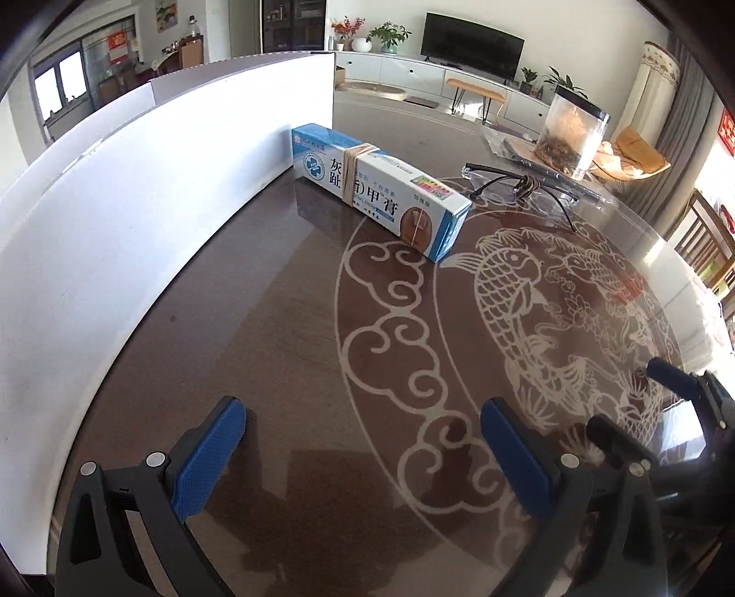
Give the depth of pixel (x=355, y=183) relative to the camera. 171 mm.
I want to know how far pixel (x=189, y=410) is from the camera. 111 mm.
I'd like to know which is nearer the camera: the white board at (x=138, y=207) or pixel (x=542, y=336). The white board at (x=138, y=207).
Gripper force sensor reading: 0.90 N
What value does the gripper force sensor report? The gripper force sensor reports 0.90 N.
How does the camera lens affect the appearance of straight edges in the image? The wide-angle lens makes straight edges appear visibly curved.
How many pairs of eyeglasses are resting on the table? There is one pair of eyeglasses on the table.
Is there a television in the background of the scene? Yes, there is.
How far is the dark round table at (x=285, y=331) from where the picture was taken? 136 mm.
